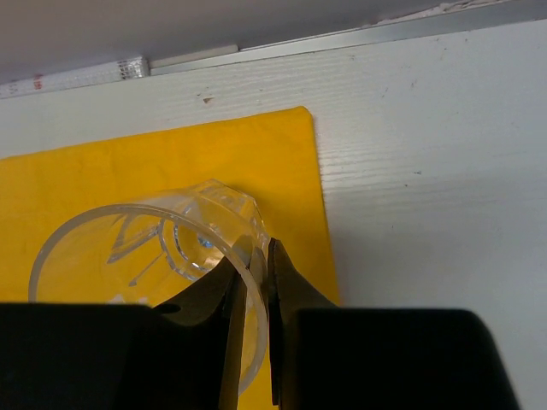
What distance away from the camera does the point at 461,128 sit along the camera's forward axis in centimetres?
19.7

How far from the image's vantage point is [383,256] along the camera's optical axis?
20.5cm

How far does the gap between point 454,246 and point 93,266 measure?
7.60 inches

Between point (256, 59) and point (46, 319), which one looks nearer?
point (46, 319)

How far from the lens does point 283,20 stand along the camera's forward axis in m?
0.218

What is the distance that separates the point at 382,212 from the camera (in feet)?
0.672

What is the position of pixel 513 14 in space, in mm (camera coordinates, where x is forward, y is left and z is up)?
(199, -144, 118)

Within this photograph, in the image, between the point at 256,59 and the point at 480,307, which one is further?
the point at 256,59

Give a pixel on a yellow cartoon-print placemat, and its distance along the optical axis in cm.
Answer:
[128,166], 23.1 cm

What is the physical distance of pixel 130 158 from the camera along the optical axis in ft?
0.758

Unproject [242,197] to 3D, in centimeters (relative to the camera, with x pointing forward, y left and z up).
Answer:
(20.9, 2.0, 0.8)

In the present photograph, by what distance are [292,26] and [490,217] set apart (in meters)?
0.174

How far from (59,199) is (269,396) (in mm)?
202

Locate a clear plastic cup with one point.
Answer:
(201,214)

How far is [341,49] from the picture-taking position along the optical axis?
20.9cm

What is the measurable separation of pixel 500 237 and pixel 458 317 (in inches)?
7.74

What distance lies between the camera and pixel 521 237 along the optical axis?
19.2 cm

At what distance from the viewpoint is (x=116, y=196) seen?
0.766 feet

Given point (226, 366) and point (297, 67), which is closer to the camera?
point (226, 366)
